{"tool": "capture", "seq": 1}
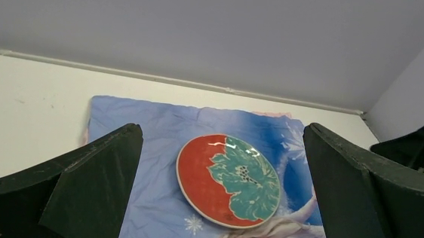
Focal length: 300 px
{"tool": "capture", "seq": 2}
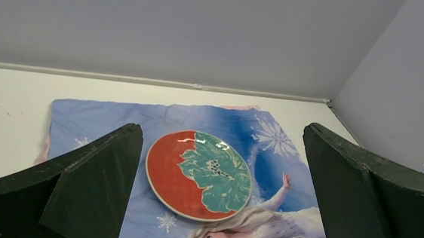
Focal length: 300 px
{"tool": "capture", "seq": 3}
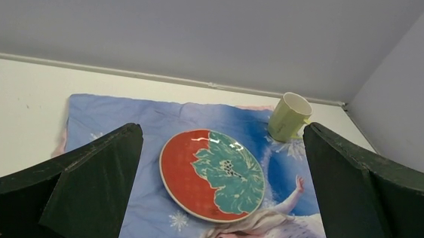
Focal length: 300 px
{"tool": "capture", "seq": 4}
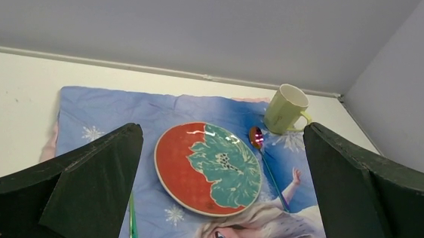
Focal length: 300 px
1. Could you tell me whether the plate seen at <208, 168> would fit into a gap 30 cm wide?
Yep
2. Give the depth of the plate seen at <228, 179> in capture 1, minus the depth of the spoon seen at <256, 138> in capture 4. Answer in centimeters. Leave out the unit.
-10
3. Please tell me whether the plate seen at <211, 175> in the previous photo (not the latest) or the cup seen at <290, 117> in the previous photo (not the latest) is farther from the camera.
cup
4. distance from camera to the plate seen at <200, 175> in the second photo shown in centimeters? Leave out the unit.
58
